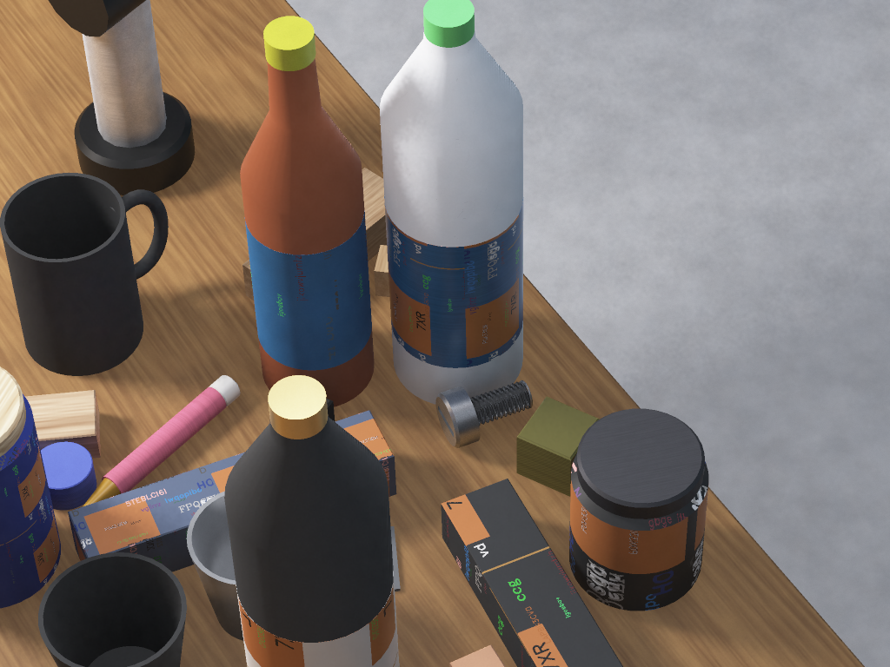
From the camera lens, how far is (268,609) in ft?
4.66

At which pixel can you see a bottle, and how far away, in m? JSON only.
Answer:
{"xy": [307, 228], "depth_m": 1.618}

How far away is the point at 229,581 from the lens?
1.56m

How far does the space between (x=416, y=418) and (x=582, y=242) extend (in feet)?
3.98

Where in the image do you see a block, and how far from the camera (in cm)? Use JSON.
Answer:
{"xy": [552, 444], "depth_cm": 167.2}

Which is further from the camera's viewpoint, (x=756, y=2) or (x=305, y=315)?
(x=756, y=2)

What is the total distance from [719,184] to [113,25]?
1.33 m

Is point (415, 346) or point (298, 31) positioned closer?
point (298, 31)

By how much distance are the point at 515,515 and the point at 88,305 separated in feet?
1.05

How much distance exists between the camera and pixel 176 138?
6.144 feet

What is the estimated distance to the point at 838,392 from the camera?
2.78m

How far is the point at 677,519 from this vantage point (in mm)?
1567

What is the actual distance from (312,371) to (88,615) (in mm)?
233

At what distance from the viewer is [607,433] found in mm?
1589

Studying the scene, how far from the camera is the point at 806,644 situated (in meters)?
1.61

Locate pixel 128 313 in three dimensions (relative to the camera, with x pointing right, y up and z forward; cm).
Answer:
(-21.2, 1.4, 175.7)

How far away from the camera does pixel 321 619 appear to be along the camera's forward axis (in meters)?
1.42

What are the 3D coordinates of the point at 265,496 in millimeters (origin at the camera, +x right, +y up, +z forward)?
(-94, -85, 1371)

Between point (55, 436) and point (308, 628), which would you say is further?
point (55, 436)
